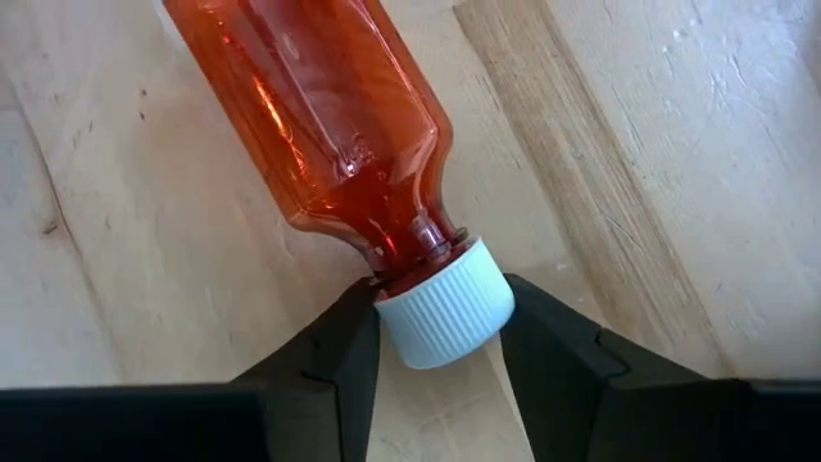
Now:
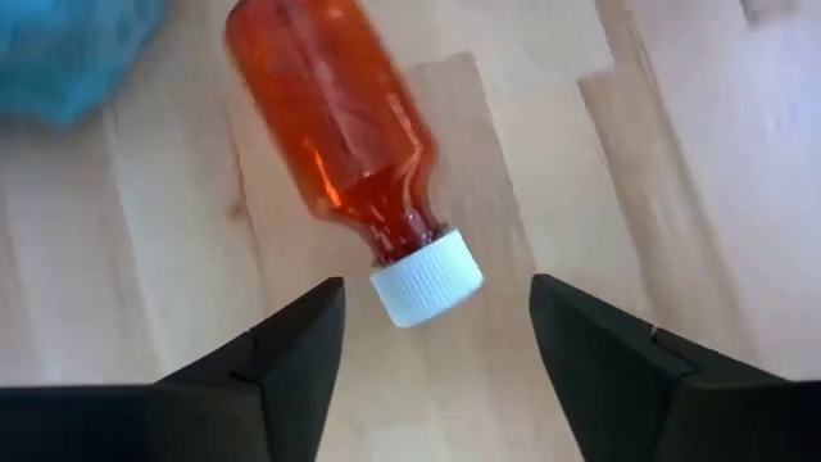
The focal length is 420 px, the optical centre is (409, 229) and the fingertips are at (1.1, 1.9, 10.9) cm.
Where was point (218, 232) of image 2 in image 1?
[29, 254]
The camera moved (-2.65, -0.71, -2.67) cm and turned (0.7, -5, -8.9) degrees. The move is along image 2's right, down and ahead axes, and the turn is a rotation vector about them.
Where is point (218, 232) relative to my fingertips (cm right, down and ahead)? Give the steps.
Match in image 1: (29, 254)
Lens distortion: small
With the camera's turn undone = (29, 254) rotated by (-0.7, 5, 8.9) degrees = (91, 205)
Shift in x = 91 - 218 = -127 px
Pixels from centre = 91 - 409 = -318 px
Depth = (focal length * move right - pixels from centre * move ahead) / shift = (420 * (-2.65) - (-318) * (-2.67)) / (-127) = (-1113 - 849.06) / (-127) = -1962.06 / (-127) = 15.4 cm
Right of the camera = (x - centre x) * depth / focal length = (218 - 409) * 15.4 / 420 = -7.0 cm
Down from the camera = (y - centre y) * depth / focal length = (232 - 229) * 15.4 / 420 = 0.1 cm
Offset = (right, down, depth) - fingertips = (-7.0, 0.1, 15.4) - (1.1, 1.9, 10.9) = (-8.1, -1.8, 4.5) cm
Would the fingertips close on that exact spot? no
